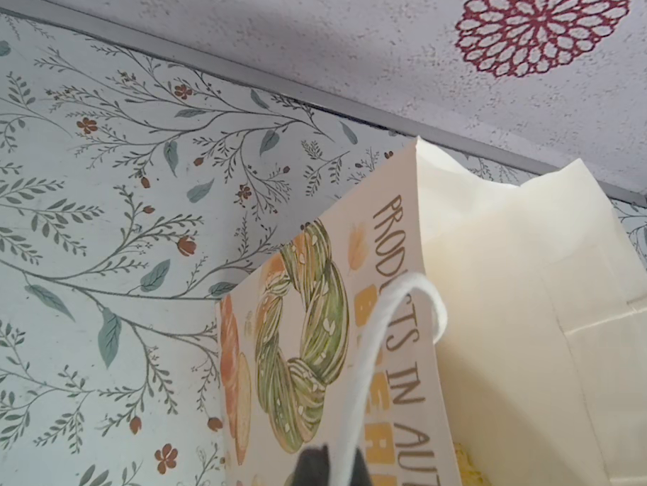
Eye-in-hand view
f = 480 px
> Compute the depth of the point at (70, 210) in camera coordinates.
14.8 in.
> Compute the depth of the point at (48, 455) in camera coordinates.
12.8 in.
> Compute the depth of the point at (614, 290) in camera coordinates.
9.0 in.
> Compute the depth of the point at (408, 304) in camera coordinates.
6.2 in.
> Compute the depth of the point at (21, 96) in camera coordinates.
15.2 in.
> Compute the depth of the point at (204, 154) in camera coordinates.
17.3 in.
